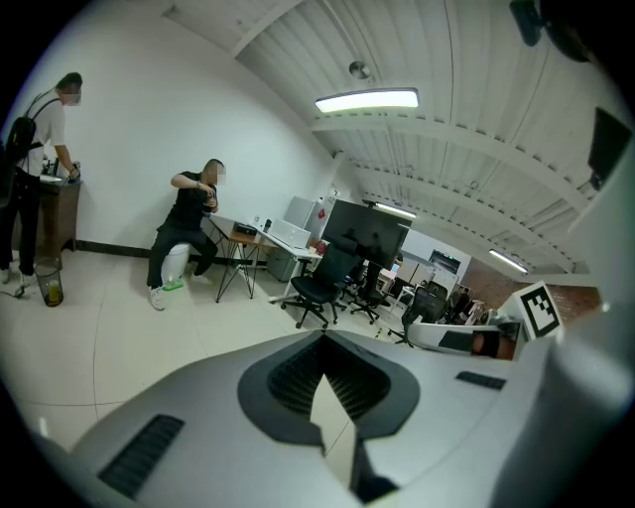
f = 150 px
Question: which is nearer, the surface at x=328, y=314 or the surface at x=434, y=290
Answer: surface at x=434, y=290

Question: which is nearer, the surface at x=216, y=179 or the surface at x=403, y=236
Answer: surface at x=216, y=179

Question: which is nearer, the surface at x=288, y=245 or the surface at x=428, y=209
Answer: surface at x=288, y=245

Question: Tell me how far it is between the surface at x=428, y=209 and the surface at x=216, y=179. In m, please. Round it.
Answer: 4.6

Question: So how far away from us is the surface at x=318, y=303 in this picture in m? Round it.
Answer: 1.6

